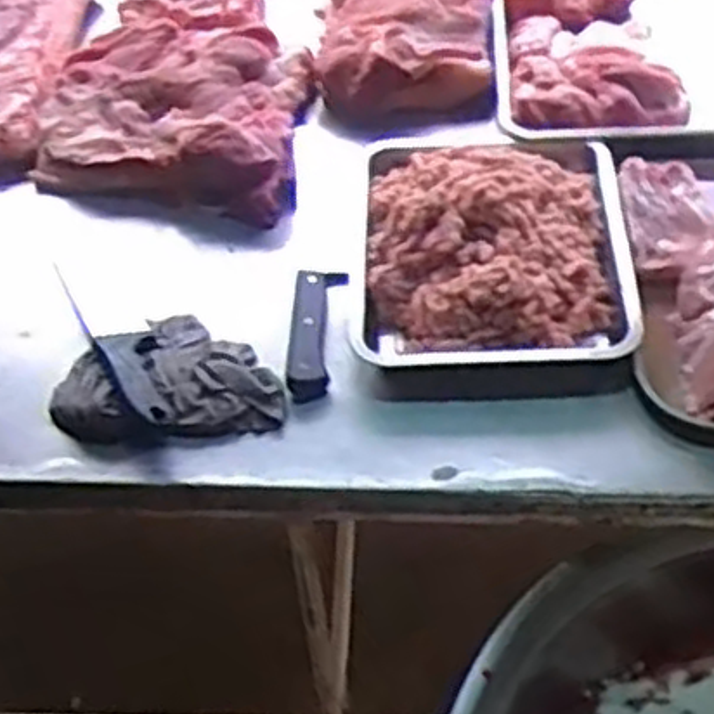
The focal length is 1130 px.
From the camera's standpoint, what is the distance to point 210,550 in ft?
5.460

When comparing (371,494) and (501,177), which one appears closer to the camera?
(371,494)

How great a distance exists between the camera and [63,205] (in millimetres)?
1171

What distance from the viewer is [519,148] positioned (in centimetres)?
111.2

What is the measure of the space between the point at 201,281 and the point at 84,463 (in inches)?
9.63

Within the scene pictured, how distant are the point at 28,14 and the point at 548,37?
1.998ft

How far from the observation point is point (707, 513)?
91.2cm

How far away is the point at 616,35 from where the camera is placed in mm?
1244

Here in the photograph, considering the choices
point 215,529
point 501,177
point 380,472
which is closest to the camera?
point 380,472

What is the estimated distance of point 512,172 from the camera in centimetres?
106.3

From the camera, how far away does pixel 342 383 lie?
0.992 metres

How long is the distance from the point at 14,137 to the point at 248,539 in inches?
26.56

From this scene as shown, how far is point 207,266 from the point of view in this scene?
1126 mm

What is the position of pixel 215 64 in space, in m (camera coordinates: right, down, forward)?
(-0.147, -0.305, 1.192)

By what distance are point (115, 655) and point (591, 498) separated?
1012 mm

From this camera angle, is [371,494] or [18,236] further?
[18,236]

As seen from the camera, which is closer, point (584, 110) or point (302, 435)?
point (302, 435)

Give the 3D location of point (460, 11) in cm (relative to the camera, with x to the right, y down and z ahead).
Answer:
(11.3, -37.9, 123.0)

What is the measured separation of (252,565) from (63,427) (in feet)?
2.293

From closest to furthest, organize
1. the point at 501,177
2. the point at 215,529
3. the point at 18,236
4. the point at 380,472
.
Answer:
the point at 380,472 → the point at 501,177 → the point at 18,236 → the point at 215,529

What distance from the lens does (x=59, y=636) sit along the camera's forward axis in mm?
1711

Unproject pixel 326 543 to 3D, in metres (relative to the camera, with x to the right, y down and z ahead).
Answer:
(-0.033, 0.208, 1.283)

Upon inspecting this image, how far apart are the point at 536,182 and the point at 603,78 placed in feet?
0.566
